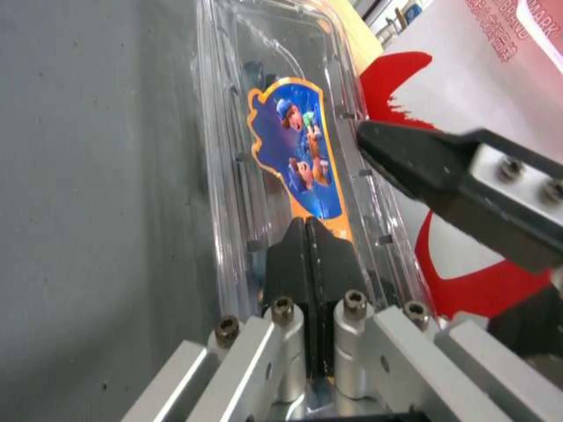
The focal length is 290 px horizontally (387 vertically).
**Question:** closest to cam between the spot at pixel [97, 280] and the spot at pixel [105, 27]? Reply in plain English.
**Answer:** The spot at pixel [97, 280], I think.

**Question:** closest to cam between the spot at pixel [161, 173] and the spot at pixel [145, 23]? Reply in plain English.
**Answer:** The spot at pixel [161, 173], I think.

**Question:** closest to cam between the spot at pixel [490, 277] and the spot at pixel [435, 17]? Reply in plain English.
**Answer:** The spot at pixel [490, 277], I think.

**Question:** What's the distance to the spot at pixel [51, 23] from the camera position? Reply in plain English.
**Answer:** Around 122 millimeters.

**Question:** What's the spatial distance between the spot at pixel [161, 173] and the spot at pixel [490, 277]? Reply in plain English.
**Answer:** Around 243 millimeters, point to point.

